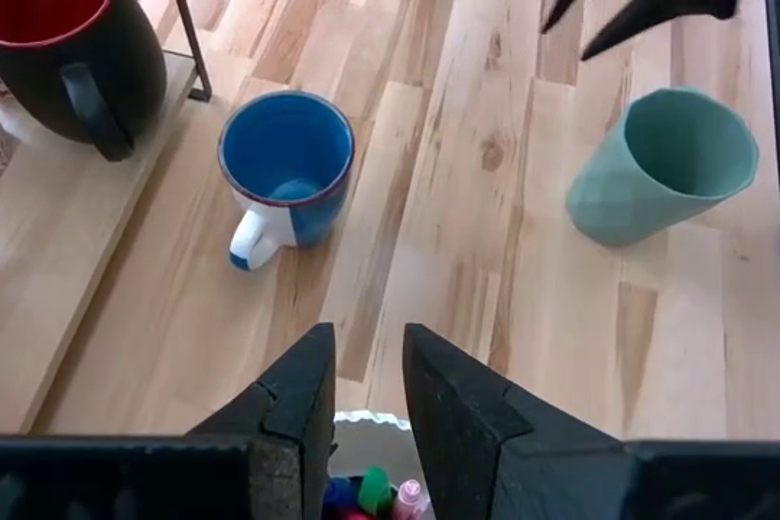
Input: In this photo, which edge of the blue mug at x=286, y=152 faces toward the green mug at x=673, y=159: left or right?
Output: right
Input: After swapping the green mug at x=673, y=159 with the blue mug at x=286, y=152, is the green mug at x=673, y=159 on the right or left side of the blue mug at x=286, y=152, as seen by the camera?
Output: left
